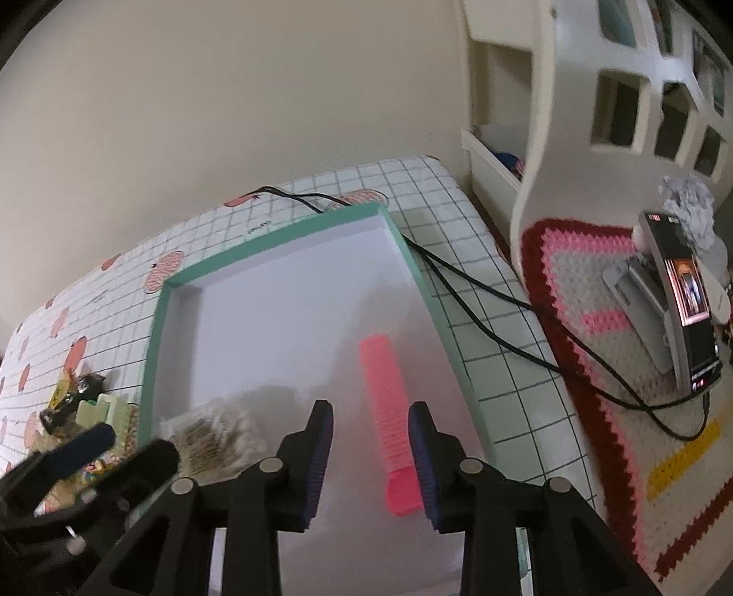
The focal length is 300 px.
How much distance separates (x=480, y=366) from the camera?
0.19 meters

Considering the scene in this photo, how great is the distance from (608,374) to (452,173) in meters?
0.41

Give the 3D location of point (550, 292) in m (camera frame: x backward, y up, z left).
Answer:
(-0.217, 0.008, -0.153)

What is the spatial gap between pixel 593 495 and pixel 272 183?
21.49 inches

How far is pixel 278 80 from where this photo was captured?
0.33 meters

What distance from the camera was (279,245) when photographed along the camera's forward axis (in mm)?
268

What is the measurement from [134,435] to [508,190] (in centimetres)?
47.0

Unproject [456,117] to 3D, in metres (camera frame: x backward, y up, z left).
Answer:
(-0.397, 0.287, -0.139)

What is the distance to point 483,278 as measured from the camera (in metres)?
0.23

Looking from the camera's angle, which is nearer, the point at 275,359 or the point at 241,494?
the point at 241,494

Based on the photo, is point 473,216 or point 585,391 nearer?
point 585,391

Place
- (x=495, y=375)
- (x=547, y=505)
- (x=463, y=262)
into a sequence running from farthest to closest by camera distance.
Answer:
(x=463, y=262)
(x=495, y=375)
(x=547, y=505)

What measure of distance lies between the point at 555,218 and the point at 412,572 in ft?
0.91

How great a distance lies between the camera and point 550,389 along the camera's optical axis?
16.5 cm

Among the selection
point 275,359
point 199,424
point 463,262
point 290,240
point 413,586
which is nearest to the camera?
point 413,586

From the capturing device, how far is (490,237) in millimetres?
259

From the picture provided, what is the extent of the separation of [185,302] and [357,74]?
369mm

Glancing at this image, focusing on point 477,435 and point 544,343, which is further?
point 544,343

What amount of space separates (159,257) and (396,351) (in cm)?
36.1

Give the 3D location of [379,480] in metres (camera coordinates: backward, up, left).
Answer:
(-0.149, -0.104, -0.007)

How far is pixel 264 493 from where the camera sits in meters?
0.06

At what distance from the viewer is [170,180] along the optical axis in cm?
40.4

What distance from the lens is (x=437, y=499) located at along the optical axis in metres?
0.06
